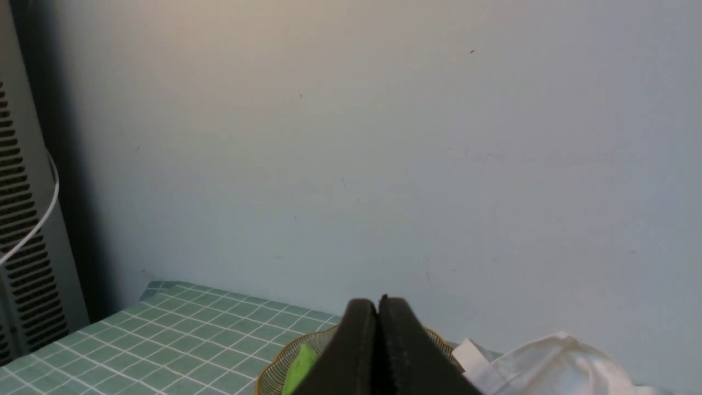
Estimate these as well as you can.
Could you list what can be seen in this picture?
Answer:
I can see a round basket with something green in it, crumpled white material, dark gripper fingers, a plain pale wall, and a grey slatted panel with a white cable.
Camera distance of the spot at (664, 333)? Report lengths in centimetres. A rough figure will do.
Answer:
about 57 cm
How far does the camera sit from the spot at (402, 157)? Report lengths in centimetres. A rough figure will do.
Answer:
about 68 cm
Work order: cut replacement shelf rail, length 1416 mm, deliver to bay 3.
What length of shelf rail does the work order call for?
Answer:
1416 mm
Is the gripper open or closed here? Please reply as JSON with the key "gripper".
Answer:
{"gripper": "closed"}
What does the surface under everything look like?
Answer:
It is a green surface marked with a grid of pale lines.
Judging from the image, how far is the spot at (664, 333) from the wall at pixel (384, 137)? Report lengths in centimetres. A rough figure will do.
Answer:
about 41 cm
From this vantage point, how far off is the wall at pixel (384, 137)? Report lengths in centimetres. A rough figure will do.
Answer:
about 68 cm
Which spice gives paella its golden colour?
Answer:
Saffron
